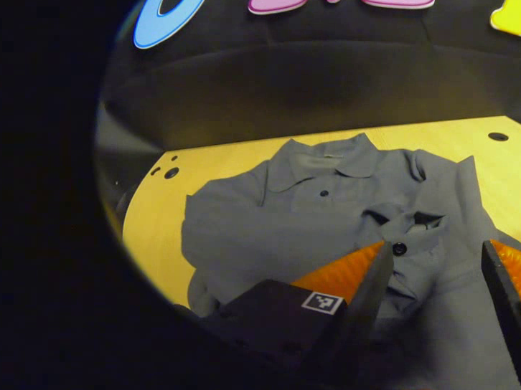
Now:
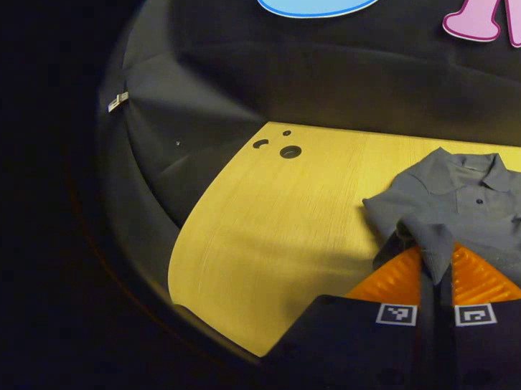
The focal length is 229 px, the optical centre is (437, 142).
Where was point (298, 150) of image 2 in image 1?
[177, 171]
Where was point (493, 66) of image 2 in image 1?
[317, 31]
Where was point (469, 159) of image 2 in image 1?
[330, 146]
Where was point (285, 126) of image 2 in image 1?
[175, 152]
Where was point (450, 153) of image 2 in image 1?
[306, 144]
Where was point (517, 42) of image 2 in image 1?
out of view
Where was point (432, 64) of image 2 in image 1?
[254, 51]
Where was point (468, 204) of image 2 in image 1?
[308, 199]
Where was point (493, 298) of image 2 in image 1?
on the gripper
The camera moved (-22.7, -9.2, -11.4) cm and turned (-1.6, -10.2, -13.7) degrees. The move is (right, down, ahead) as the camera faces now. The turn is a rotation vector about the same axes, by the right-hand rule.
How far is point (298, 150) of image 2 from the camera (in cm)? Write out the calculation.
Match in image 1: (177, 171)
Lens distortion: too large to triangulate
Estimated depth ≈ 48.7 cm
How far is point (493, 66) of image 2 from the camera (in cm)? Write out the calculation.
Match in image 1: (317, 31)
Lens distortion: too large to triangulate
Estimated depth ≈ 47.6 cm
